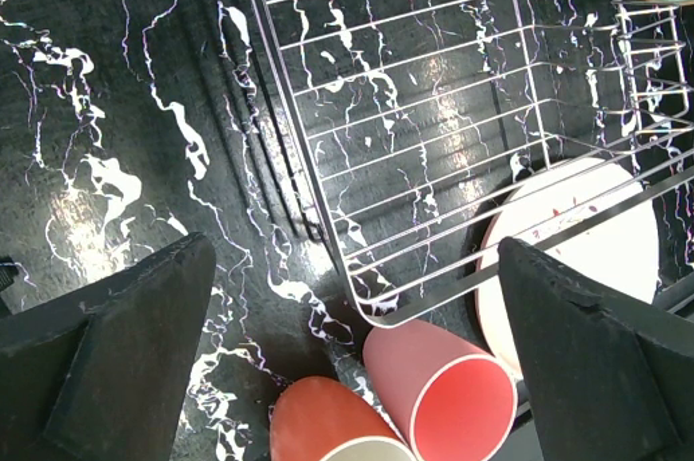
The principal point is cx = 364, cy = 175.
- How would the fingertips need to move, in cm along the camera axes x right, y down, z forward, to reach the salmon-pink cup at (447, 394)? Give x, y, z.
= 6.2, 13.9, 22.5
